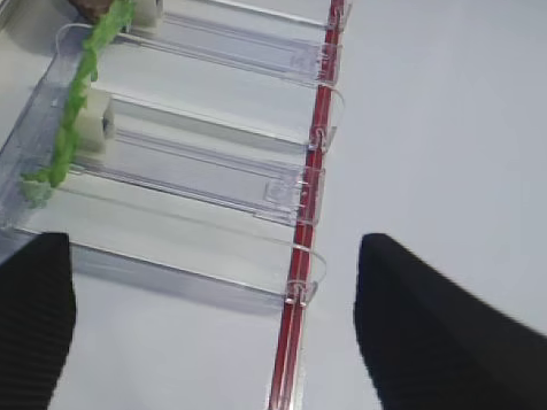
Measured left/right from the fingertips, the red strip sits 40 mm to the right.
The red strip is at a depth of 295 mm.
